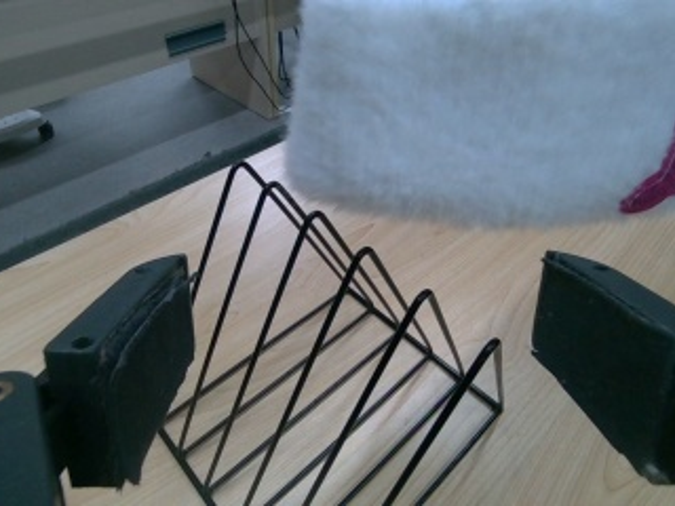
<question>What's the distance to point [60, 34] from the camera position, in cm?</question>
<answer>112.5 cm</answer>
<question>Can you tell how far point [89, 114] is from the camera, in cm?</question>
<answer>172.3 cm</answer>
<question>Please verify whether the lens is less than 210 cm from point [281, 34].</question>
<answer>yes</answer>
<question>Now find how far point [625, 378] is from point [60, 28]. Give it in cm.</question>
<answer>141.2 cm</answer>
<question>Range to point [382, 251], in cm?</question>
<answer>44.5 cm</answer>
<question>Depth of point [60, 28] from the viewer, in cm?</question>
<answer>111.8 cm</answer>
